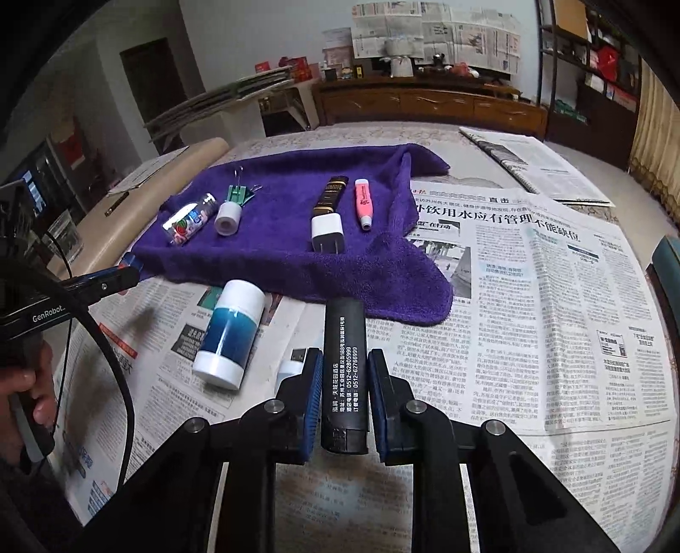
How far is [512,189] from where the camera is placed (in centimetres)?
25.6

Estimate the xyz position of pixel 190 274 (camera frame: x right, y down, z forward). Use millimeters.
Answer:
(-158, -17, 235)

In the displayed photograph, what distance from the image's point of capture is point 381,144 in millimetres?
395

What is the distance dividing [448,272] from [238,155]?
524 millimetres

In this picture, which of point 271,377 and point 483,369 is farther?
point 271,377

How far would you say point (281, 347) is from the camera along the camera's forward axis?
0.605 feet

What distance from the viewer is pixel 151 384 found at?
17.6 cm

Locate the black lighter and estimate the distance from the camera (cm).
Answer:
(343,370), 10.5 cm

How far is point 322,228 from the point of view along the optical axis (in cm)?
21.6

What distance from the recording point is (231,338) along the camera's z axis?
0.161 m

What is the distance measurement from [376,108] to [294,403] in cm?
213.6

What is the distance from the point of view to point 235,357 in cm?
15.7

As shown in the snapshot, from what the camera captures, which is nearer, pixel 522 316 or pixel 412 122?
pixel 522 316

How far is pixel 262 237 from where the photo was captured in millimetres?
263

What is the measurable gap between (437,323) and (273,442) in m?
0.144

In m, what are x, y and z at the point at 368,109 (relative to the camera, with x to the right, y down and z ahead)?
(0.181, -1.394, 1.669)

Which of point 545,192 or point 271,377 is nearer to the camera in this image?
point 271,377

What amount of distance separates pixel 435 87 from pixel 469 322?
203.5 cm
